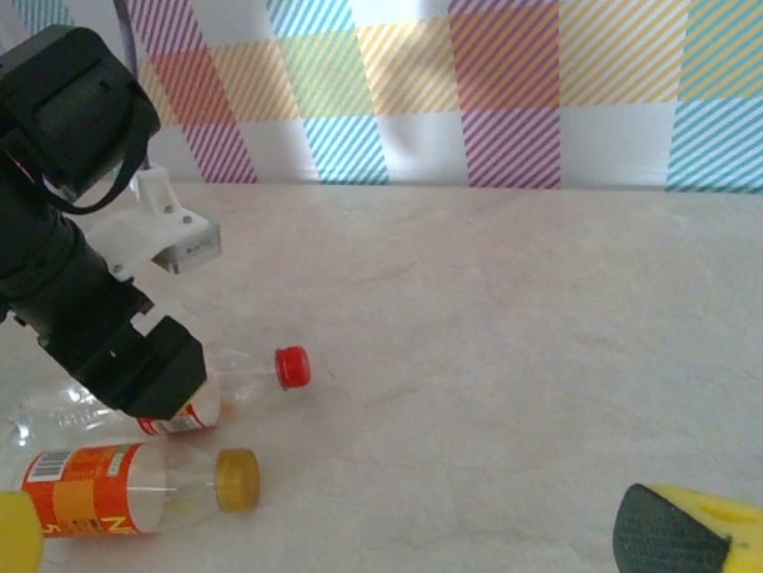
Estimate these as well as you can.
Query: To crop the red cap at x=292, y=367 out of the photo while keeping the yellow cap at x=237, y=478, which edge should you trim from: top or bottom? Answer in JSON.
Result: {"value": "top"}
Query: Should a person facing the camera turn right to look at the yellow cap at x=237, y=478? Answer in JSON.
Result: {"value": "yes"}
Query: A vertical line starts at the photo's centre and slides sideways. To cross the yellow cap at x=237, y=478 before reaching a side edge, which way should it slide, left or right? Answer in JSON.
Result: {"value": "left"}
